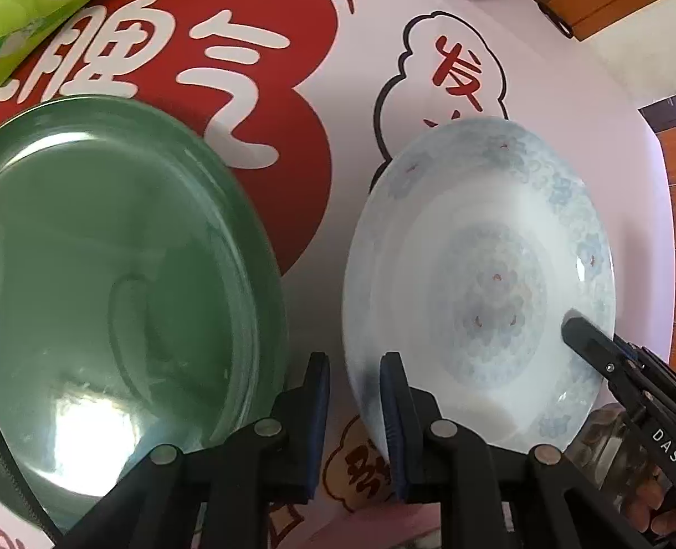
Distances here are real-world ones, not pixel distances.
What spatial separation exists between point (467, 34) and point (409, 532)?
26.7 cm

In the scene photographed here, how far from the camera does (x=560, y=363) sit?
0.16 metres

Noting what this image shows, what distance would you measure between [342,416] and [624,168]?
0.34m

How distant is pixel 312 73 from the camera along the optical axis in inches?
5.46

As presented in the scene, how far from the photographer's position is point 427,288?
0.14 meters

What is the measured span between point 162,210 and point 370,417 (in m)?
0.11

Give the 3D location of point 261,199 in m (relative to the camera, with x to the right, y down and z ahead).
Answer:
(-0.030, -0.029, 0.129)

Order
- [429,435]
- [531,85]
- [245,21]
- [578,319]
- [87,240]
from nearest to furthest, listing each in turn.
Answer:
[429,435] < [87,240] < [245,21] < [578,319] < [531,85]

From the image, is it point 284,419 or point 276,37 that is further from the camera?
point 276,37

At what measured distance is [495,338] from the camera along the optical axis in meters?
0.15

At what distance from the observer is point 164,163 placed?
0.336 feet

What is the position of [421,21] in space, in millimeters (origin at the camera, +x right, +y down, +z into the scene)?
(50, -156, 163)

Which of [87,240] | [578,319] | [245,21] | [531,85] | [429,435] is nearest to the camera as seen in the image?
[429,435]

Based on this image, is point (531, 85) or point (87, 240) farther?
point (531, 85)

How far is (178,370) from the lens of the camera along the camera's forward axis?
0.11m

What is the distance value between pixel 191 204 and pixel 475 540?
119 mm

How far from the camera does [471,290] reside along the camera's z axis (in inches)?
5.94

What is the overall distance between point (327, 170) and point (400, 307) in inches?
2.56

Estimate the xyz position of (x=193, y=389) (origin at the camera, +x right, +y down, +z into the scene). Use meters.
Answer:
(-0.051, 0.040, 0.107)

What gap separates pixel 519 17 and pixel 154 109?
0.30 metres

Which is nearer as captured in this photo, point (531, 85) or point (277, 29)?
point (277, 29)

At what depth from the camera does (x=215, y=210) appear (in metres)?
0.11

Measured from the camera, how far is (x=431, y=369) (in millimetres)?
145
